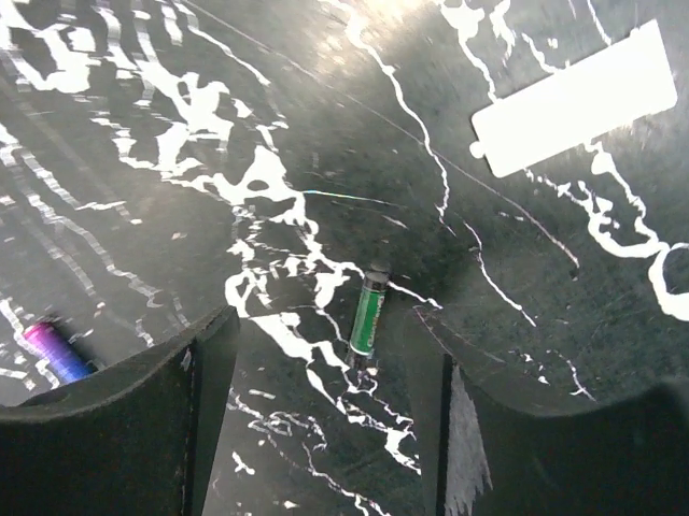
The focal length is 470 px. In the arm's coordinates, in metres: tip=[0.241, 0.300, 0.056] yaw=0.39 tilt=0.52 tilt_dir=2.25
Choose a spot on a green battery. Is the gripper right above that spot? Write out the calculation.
Green battery: at (375, 276)
Where the gripper would land: (340, 264)
Gap right in the image: about 0.014 m
Gap up in the image: about -0.005 m
Image right, in the arm's axes = (cos(yaw), sin(yaw)) = (cos(0.39), sin(0.39)) = (0.925, 0.380)
Image up, in the arm's axes = (-sin(yaw), cos(yaw)) = (-0.380, 0.925)
Move = gap right * image right + gap up * image up = 0.014 * (0.925, 0.380) + (-0.005) * (-0.380, 0.925) = (0.015, 0.001) m
New position = tip + move = (0.241, 0.300) + (0.015, 0.001) = (0.256, 0.301) m
Length of the move = sqrt(0.015^2 + 0.001^2) = 0.015 m
Lined up (within 0.02 m)? 0.015 < 0.02, so yes
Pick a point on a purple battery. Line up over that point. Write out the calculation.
Purple battery: at (71, 368)
Where the gripper would land: (340, 264)
Gap right in the image: about -0.128 m
Gap up in the image: about -0.056 m
Image right, in the arm's axes = (cos(yaw), sin(yaw)) = (cos(0.39), sin(0.39)) = (0.925, 0.380)
Image up, in the arm's axes = (-sin(yaw), cos(yaw)) = (-0.380, 0.925)
Move = gap right * image right + gap up * image up = -0.128 * (0.925, 0.380) + (-0.056) * (-0.380, 0.925) = (-0.097, -0.100) m
New position = tip + move = (0.241, 0.300) + (-0.097, -0.100) = (0.144, 0.200) m
Length of the move = sqrt((-0.097)^2 + (-0.100)^2) = 0.139 m
Lined up already (within 0.02 m)? 0.139 >= 0.02, so no
